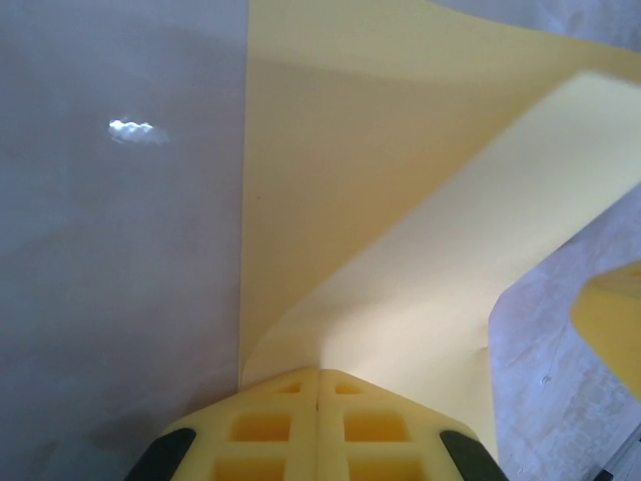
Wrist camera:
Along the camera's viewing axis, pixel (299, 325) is 8.4 centimeters out.
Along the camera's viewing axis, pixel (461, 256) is 11.6 centimeters out.
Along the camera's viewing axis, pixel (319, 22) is 6.5 centimeters out.
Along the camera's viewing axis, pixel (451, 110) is 9.3 centimeters out.
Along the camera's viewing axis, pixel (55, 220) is 5.0 centimeters out.
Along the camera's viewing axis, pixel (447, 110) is 9.2 centimeters out.
